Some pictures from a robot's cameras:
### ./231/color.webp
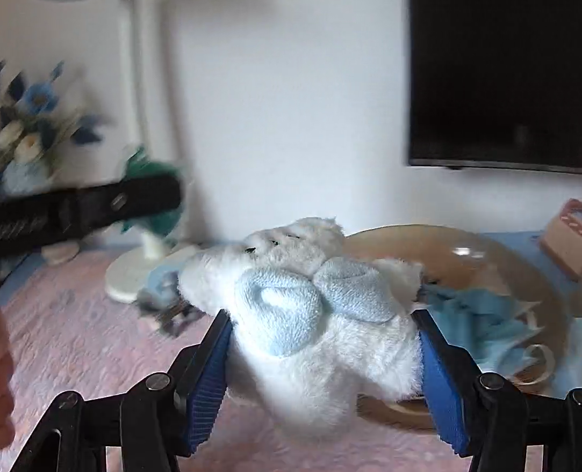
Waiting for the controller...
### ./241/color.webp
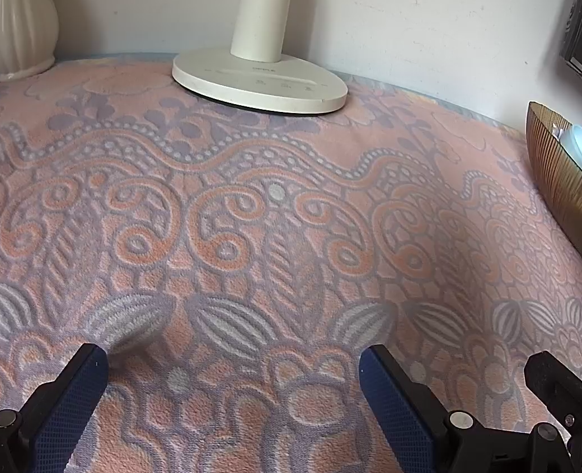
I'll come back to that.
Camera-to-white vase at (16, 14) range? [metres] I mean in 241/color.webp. roughly 0.197 m
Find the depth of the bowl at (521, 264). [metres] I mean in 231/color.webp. roughly 0.293 m
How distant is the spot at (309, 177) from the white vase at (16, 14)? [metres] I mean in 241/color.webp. roughly 0.319 m
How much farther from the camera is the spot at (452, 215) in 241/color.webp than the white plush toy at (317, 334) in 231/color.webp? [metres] 0.124 m
